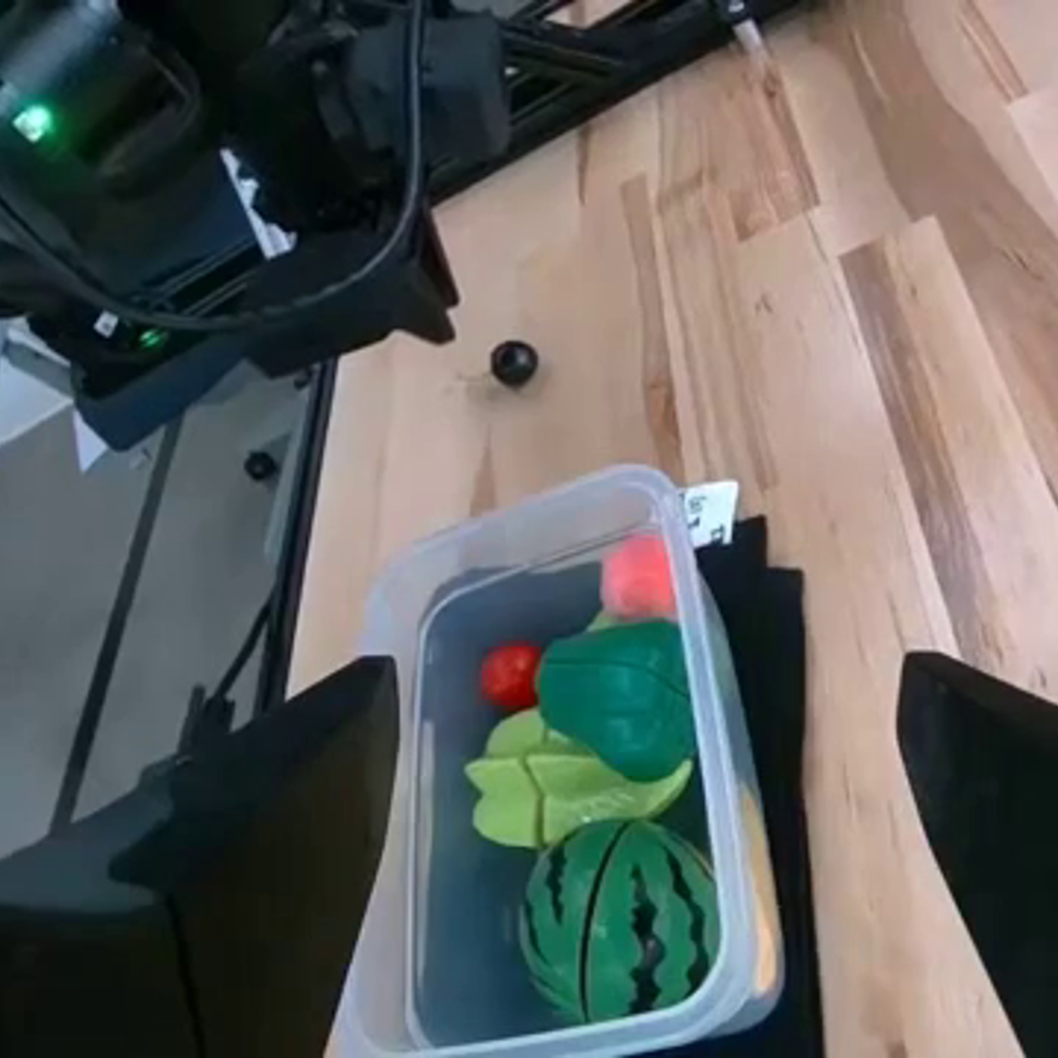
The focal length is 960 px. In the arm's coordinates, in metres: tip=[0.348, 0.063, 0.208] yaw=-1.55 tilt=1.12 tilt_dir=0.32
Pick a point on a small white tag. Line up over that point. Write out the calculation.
Small white tag: pixel (715, 509)
Spot straight below the gripper: (1027, 1032)
Error right in the image ≈ -0.064 m
Error up in the image ≈ 0.196 m
Image right, in the arm's axes = (cos(yaw), sin(yaw)) = (cos(-1.55), sin(-1.55)) = (0.021, -1.000)
Image up, in the arm's axes = (-sin(yaw), cos(yaw)) = (1.000, 0.021)
Move = error right · image right + error up · image up = -0.064 · (0.021, -1.000) + 0.196 · (1.000, 0.021) = (0.195, 0.068) m
Goal = tip + move = (0.348, 0.063) + (0.195, 0.068) = (0.543, 0.131) m
Length of the move = √(0.195² + 0.068²) = 0.207 m
Lined up before moving (within 0.02 m)? 0.207 ≥ 0.02, so no
